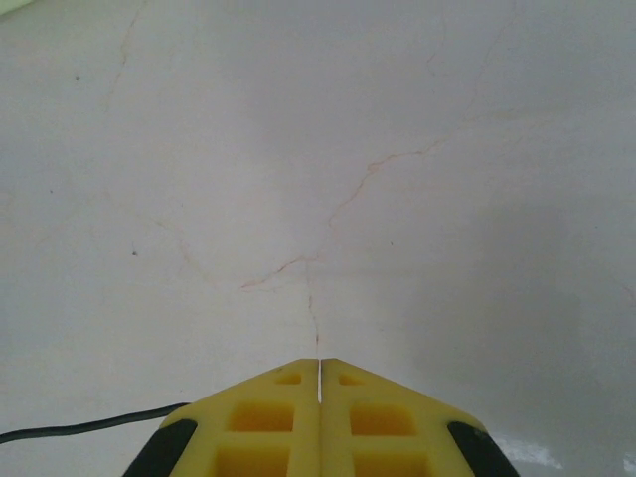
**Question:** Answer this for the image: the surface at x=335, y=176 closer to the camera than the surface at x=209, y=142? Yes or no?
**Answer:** yes

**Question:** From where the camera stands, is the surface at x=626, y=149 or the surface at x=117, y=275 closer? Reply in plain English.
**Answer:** Between the surface at x=117, y=275 and the surface at x=626, y=149, the nearer to the camera turns out to be the surface at x=626, y=149.

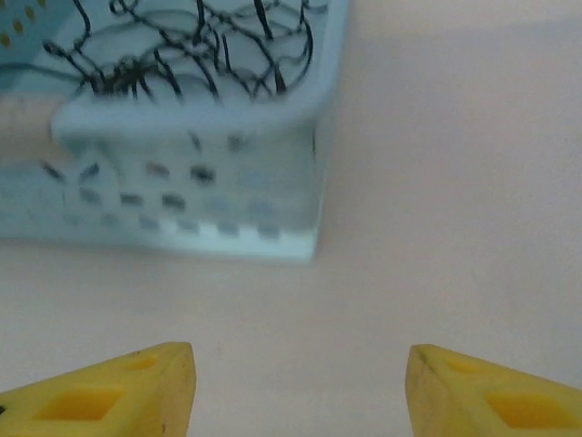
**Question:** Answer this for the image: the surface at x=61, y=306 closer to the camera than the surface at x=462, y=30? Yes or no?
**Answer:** yes

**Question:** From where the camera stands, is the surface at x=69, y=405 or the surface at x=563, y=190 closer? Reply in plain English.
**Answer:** Between the surface at x=563, y=190 and the surface at x=69, y=405, the nearer to the camera turns out to be the surface at x=69, y=405.

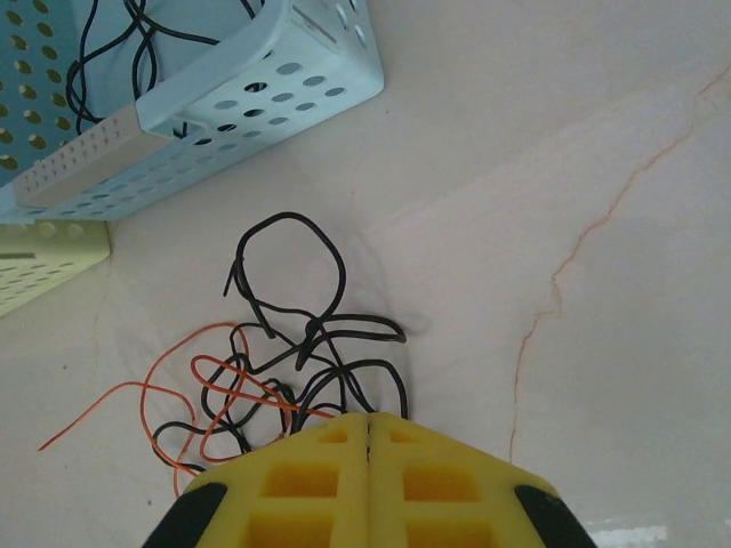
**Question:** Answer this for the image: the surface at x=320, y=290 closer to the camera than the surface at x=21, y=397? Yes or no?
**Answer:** yes

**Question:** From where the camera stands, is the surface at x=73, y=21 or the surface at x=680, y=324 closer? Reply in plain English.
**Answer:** Between the surface at x=680, y=324 and the surface at x=73, y=21, the nearer to the camera turns out to be the surface at x=680, y=324.

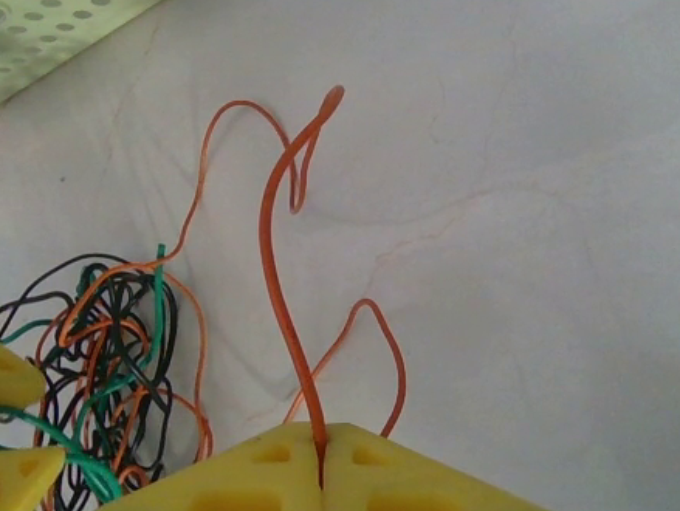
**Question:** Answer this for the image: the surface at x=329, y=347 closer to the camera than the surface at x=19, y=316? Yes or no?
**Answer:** yes

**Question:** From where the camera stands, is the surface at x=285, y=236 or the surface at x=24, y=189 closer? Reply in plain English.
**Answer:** Between the surface at x=24, y=189 and the surface at x=285, y=236, the nearer to the camera turns out to be the surface at x=285, y=236.

